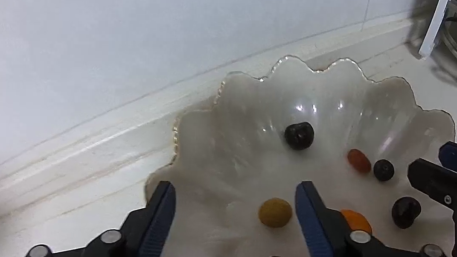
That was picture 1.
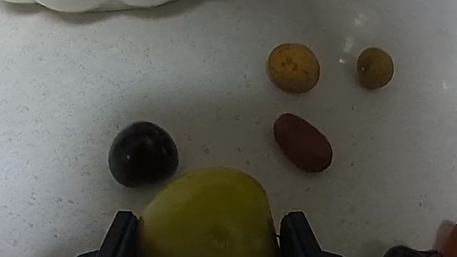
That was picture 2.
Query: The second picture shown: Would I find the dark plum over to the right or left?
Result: left
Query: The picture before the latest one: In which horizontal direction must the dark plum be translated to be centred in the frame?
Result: left
